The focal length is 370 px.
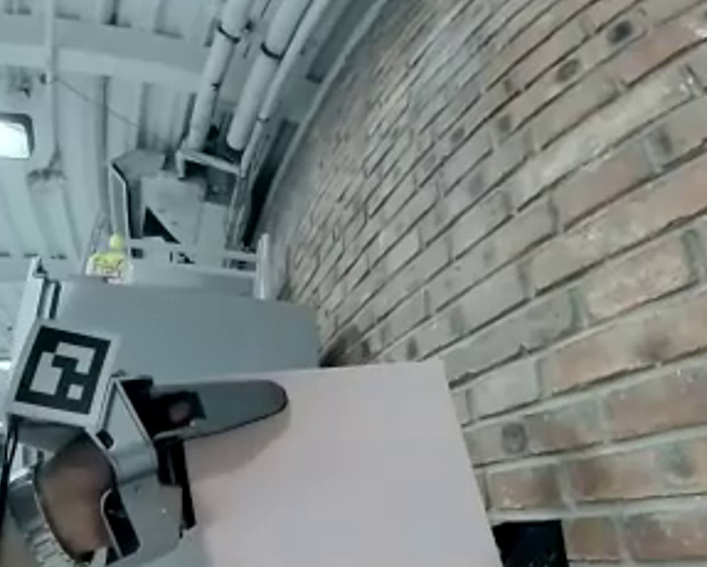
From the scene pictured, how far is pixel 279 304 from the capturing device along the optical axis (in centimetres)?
80.1

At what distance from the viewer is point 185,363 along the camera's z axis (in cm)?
67.9

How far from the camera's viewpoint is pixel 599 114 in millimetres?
346

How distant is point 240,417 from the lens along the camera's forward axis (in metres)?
0.273

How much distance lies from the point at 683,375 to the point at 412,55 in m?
0.874

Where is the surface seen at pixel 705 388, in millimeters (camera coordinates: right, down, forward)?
(258, 66, 187)

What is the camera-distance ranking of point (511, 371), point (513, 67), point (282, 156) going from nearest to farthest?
point (511, 371), point (513, 67), point (282, 156)

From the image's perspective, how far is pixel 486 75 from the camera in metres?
0.559

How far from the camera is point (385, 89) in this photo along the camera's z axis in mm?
931

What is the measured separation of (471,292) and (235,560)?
39.1 centimetres

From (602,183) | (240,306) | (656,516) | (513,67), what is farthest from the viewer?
(240,306)

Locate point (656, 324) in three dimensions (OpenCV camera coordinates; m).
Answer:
(0.244, 0.020, 0.240)

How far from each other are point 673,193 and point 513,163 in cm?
22.6

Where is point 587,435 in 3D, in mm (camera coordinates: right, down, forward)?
(209, 135, 276)

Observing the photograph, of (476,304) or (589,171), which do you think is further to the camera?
(476,304)

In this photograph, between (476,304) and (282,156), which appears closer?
(476,304)

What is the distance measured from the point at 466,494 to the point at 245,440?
182 mm

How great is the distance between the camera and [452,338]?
498mm

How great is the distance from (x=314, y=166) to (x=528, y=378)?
1164 millimetres

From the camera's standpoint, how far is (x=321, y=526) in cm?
24.7

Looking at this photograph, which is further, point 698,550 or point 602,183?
point 602,183

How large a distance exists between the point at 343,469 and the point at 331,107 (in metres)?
1.320

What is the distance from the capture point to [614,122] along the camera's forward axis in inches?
12.87
